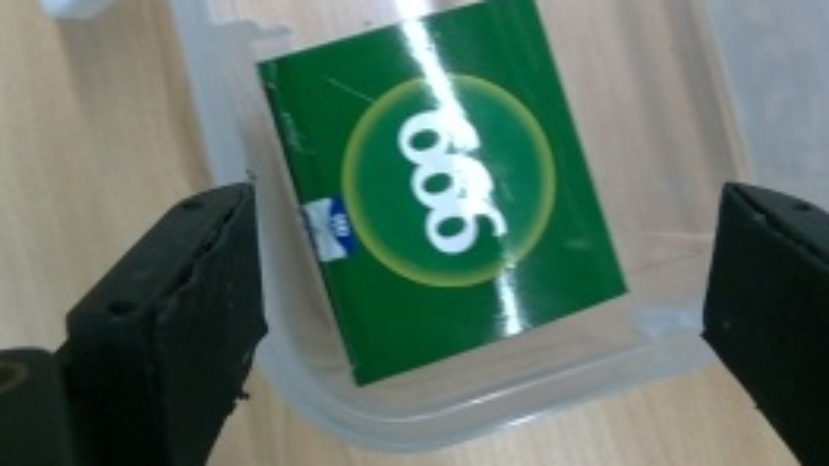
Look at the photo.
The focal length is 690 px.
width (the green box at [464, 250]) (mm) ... 71
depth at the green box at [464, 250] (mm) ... 171
